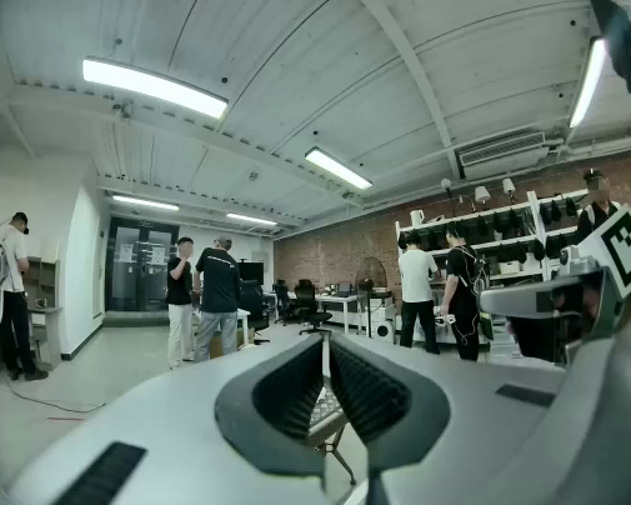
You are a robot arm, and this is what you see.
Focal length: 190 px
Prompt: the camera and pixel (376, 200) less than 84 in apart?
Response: nope

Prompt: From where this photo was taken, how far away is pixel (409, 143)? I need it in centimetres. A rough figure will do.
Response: 221

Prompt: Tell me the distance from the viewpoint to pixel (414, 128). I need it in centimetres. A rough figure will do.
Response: 191

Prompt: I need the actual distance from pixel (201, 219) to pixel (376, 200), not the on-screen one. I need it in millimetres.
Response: 4617

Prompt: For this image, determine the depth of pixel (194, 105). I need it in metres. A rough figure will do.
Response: 1.10

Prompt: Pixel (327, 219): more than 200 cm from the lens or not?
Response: yep

